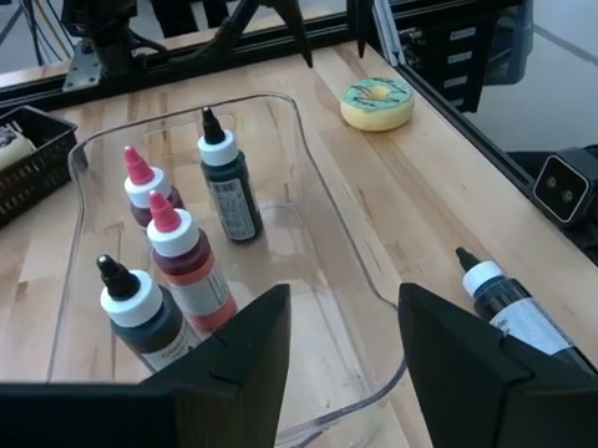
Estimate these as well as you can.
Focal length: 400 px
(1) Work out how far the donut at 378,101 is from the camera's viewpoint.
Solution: 442mm
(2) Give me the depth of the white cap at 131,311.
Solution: 204mm
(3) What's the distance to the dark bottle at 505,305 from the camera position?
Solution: 254mm
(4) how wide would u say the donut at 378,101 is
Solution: 78mm
